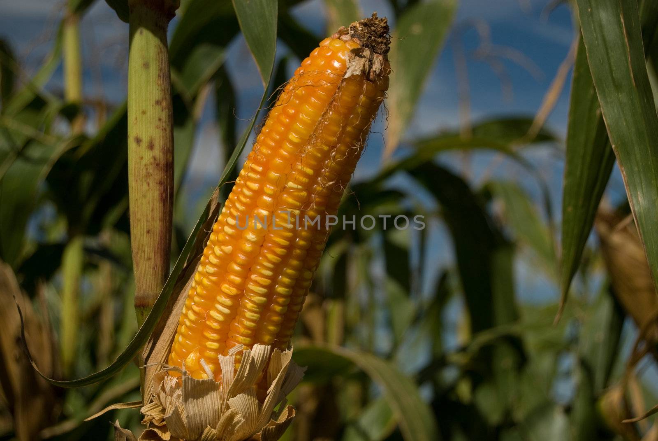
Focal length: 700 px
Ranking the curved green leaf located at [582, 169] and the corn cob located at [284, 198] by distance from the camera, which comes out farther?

curved green leaf

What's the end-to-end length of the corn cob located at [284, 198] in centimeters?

20.2

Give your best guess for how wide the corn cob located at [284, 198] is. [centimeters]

5.2

